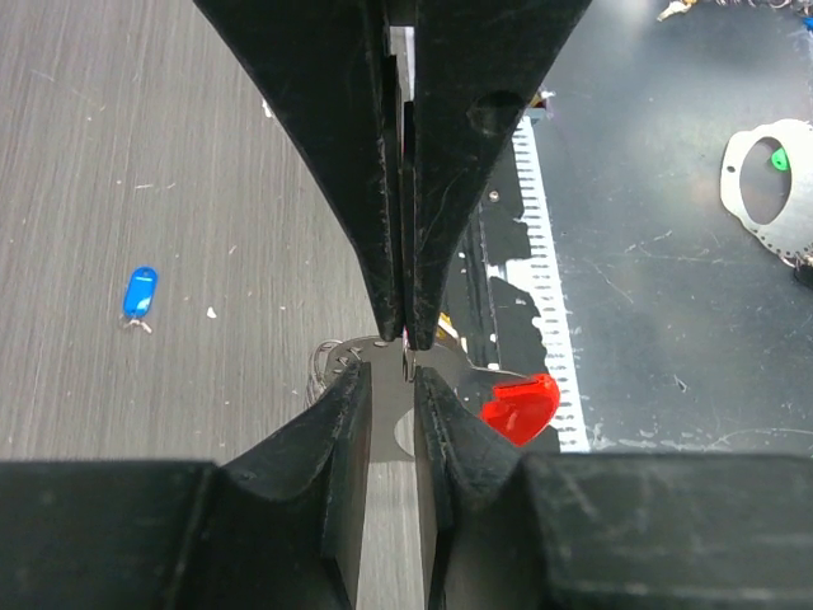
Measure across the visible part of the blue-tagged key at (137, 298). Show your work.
True size ≈ 5.1 cm
Edge pixels: (131, 319), (147, 265)
Apparent size = √((147 - 131)² + (319 - 265)²) = 56 px
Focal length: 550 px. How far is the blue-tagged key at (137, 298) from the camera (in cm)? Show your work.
Depth = focal length · true size / apparent size = 550 · 5.1 / 56 = 50.1 cm
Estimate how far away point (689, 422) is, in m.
0.471
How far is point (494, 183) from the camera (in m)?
0.552
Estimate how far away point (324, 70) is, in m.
0.075
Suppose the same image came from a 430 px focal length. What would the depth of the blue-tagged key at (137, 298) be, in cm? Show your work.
Depth = focal length · true size / apparent size = 430 · 5.1 / 56 = 39.2 cm
